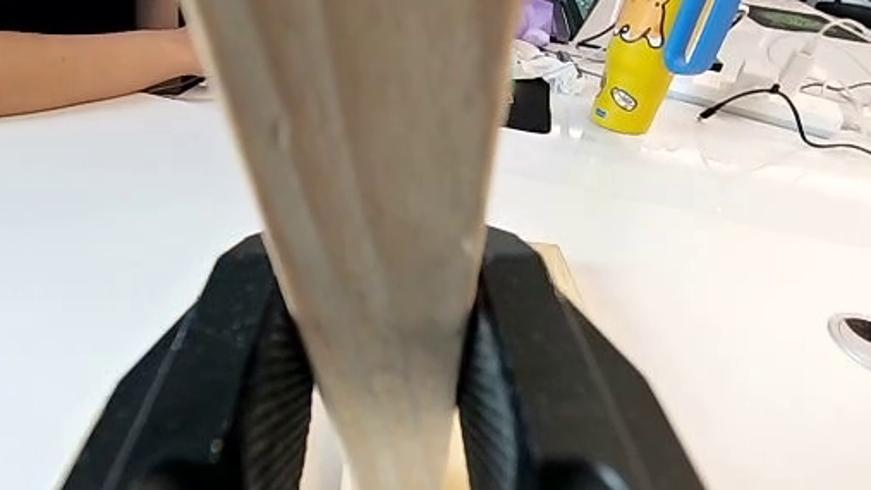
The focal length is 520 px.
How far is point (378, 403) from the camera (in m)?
0.076
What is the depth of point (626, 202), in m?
0.468
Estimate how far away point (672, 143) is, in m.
0.593
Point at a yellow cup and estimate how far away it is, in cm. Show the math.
Position in the image: (657, 42)
Endpoints: (620, 16), (716, 50)
Size in the image = √((716 - 620)² + (50 - 16)²) = 102 px
Physical size ≈ 10.2 cm
Distance from the camera = focal length · physical size / size in the image = 520 · 10.2 / 102 = 52.0 cm
